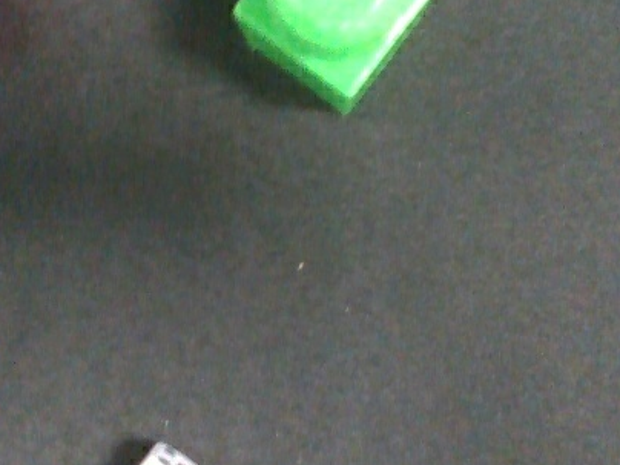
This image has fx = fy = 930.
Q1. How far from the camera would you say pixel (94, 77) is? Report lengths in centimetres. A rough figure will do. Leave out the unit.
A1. 23

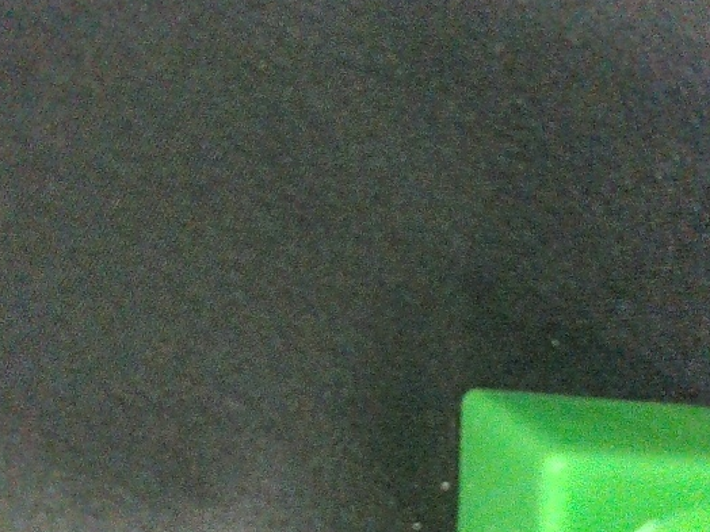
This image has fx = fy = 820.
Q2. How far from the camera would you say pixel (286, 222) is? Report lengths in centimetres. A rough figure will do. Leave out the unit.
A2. 10

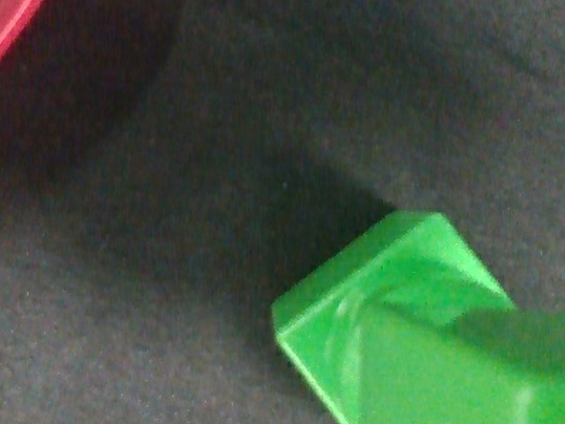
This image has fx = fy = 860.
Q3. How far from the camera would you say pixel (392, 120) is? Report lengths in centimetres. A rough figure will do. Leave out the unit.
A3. 16

